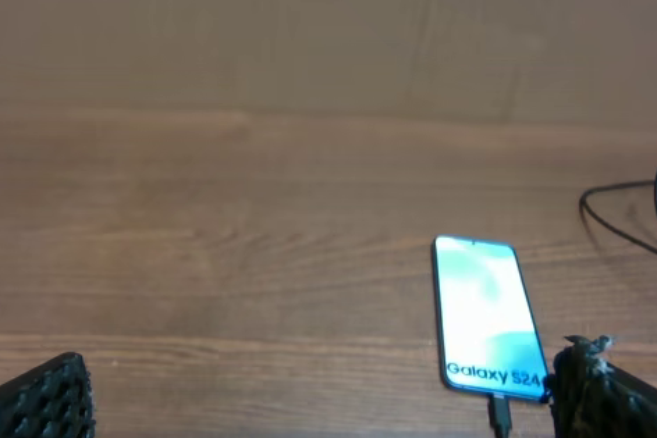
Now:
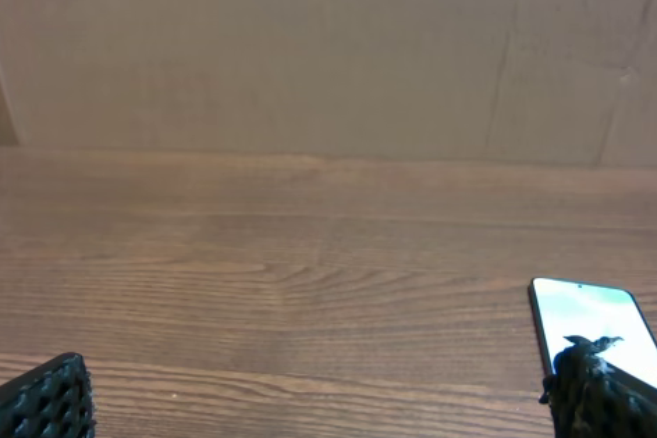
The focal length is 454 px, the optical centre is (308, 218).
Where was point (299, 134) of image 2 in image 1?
[227, 90]
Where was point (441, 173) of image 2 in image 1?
[364, 130]
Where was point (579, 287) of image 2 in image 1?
[473, 244]
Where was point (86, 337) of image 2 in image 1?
[24, 312]
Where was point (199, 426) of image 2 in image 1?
[140, 388]
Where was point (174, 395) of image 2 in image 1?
[114, 363]
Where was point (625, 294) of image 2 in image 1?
[508, 249]
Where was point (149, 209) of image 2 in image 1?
[76, 174]
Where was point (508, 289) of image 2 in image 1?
[414, 248]
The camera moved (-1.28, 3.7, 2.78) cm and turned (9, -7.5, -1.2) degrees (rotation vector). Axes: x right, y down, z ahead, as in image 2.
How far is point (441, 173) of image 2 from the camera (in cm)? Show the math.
Same point in image 1: (364, 130)
Lens distortion: small
Without the rotation = (364, 130) rotated by (-9, 7.5, 1.2) degrees = (425, 203)
Disparity in y = 203 − 173 = 30 px
Pixels from centre = 203 − 218 = -15 px
Depth = (focal length × move down − pixels from centre × move ahead) ÷ disparity = (454 × 3.7 − (-15) × 2.78) ÷ 30 = (1679.8 − (-41.7)) ÷ 30 = 1721.5 ÷ 30 = 57.4 cm
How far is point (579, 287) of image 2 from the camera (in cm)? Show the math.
Same point in image 1: (473, 244)
Lens distortion: small
Without the rotation = (473, 244) rotated by (-9, 7.5, 1.2) degrees = (548, 325)
Disparity in y = 325 − 287 = 38 px
Pixels from centre = 325 − 218 = 107 px
Depth = (focal length × move down − pixels from centre × move ahead) ÷ disparity = (454 × 3.7 − 107 × 2.78) ÷ 38 = (1679.8 − 297.46) ÷ 38 = 1382.34 ÷ 38 = 36.4 cm
